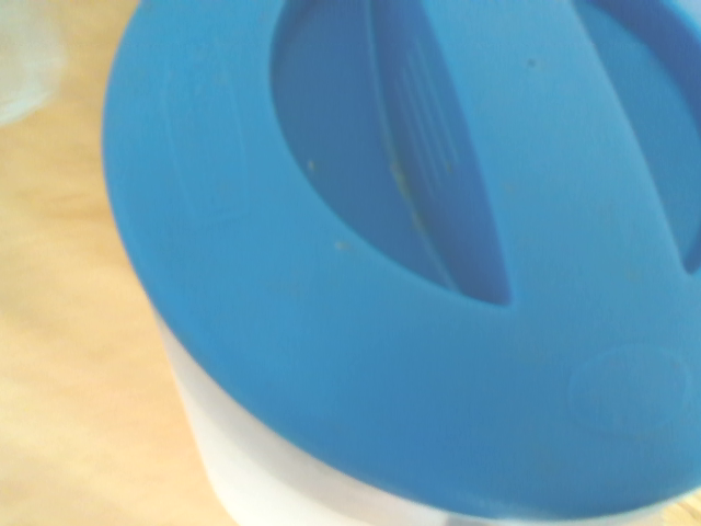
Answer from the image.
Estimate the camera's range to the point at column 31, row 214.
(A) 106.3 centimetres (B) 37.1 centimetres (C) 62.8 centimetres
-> (B) 37.1 centimetres
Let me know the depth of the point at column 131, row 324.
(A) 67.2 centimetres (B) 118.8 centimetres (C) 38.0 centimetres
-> (C) 38.0 centimetres
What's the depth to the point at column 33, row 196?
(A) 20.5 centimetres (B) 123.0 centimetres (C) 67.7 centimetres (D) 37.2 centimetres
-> (D) 37.2 centimetres
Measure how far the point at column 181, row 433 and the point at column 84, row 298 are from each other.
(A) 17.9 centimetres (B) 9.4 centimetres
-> (B) 9.4 centimetres
